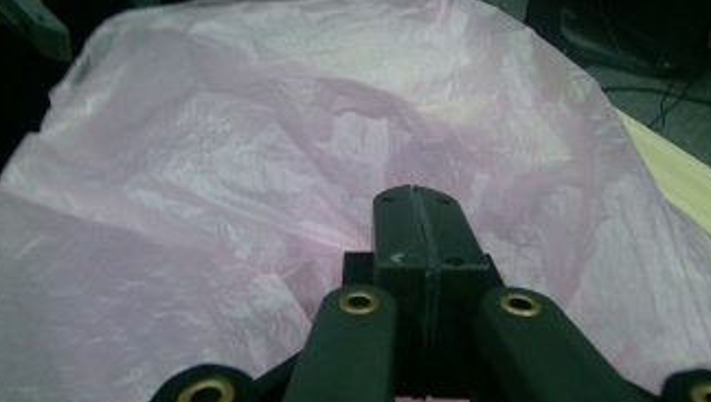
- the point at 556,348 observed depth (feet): 0.2
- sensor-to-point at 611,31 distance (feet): 5.1
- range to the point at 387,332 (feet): 0.2
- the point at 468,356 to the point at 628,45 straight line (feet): 5.9
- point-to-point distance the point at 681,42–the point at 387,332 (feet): 5.7
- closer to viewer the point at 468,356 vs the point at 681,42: point at 468,356
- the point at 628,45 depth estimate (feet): 5.1
